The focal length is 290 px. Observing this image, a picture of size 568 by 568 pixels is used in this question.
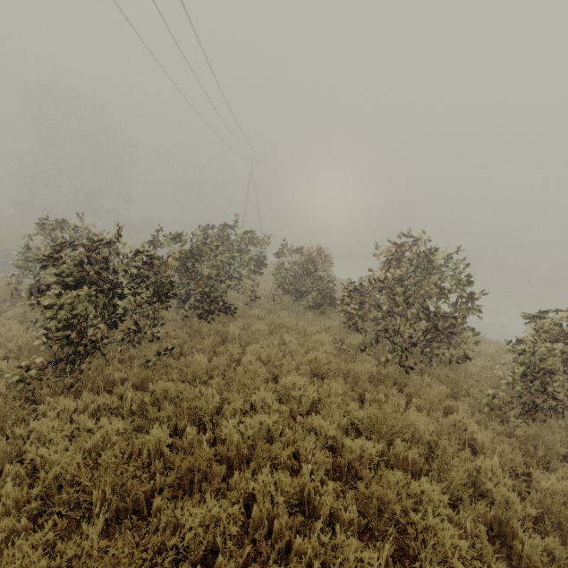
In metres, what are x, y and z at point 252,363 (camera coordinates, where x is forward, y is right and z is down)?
(7.07, -0.77, 1.98)

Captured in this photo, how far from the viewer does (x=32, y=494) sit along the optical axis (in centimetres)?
310

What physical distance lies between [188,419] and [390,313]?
580 centimetres

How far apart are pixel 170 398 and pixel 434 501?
4.43 m

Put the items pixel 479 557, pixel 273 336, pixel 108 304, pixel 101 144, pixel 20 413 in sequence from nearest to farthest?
pixel 479 557 → pixel 20 413 → pixel 108 304 → pixel 273 336 → pixel 101 144

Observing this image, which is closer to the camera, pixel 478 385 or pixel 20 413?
pixel 20 413

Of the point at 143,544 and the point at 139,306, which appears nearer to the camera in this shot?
the point at 143,544

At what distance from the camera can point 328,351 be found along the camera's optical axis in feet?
26.1

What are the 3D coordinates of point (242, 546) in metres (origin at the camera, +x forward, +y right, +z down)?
(3.22, -0.46, 2.95)

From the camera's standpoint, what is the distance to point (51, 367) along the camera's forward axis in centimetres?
566

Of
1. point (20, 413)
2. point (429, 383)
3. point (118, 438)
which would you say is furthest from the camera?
point (429, 383)

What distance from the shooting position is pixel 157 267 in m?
5.93

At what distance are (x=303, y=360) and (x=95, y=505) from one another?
5.00 m

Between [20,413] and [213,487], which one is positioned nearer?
[213,487]

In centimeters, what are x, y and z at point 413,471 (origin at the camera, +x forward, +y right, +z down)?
(456, 207, 300)

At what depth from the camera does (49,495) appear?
11.0 ft

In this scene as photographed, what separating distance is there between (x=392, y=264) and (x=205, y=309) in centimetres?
564

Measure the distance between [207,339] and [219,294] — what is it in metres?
1.47

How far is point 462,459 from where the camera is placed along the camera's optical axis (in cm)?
486
